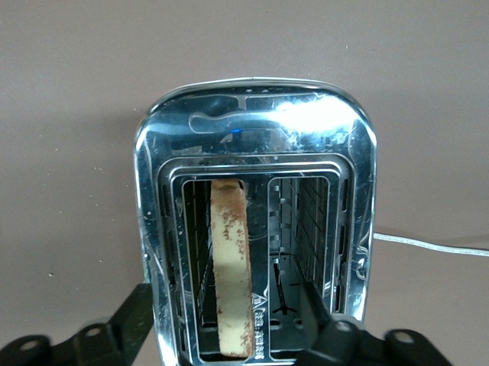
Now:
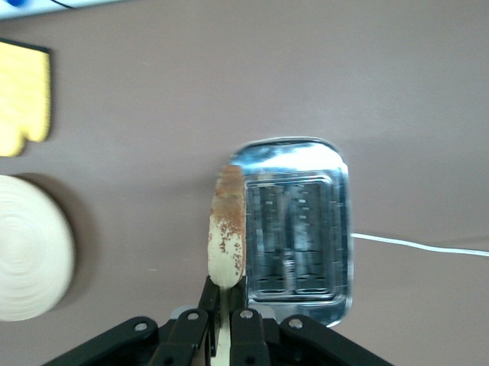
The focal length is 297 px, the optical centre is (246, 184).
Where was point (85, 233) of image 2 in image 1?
out of view
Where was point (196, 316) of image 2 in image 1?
on the gripper
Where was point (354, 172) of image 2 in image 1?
hidden
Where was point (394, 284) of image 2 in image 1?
[388, 291]
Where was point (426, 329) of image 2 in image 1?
hidden
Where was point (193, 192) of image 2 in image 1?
[105, 165]
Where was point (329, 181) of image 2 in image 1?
[343, 173]
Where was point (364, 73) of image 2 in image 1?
out of view
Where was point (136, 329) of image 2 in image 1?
on the gripper
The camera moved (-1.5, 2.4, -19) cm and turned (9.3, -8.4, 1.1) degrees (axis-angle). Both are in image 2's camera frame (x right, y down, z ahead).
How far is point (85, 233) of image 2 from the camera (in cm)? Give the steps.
Match in image 1: out of view, so can't triangulate
Depth ≈ 60.7 cm
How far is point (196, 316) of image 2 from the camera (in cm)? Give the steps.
Match in image 1: it moves with the camera, so can't triangulate
Depth ≈ 11.7 cm
